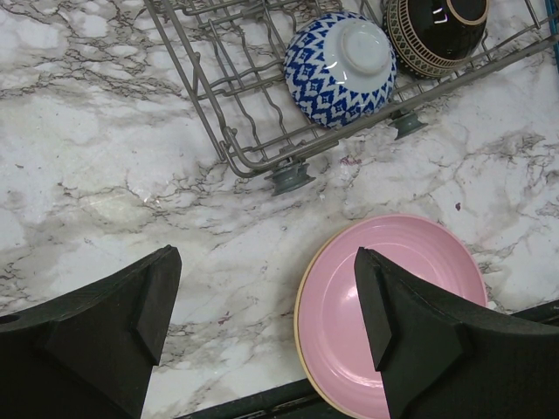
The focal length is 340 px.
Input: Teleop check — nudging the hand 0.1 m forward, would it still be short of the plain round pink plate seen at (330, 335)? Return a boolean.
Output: false
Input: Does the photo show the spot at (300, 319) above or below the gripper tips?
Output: The spot at (300, 319) appears below the gripper tips in the photo.
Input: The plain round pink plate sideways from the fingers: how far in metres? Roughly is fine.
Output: 0.05 m to the right or so.
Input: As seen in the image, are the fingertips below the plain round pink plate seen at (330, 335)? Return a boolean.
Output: False.
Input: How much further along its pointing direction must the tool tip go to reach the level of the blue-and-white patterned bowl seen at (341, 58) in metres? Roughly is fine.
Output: That'd be 0.21 m.
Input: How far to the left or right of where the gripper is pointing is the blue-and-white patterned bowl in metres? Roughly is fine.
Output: Looks like 0.06 m to the right.
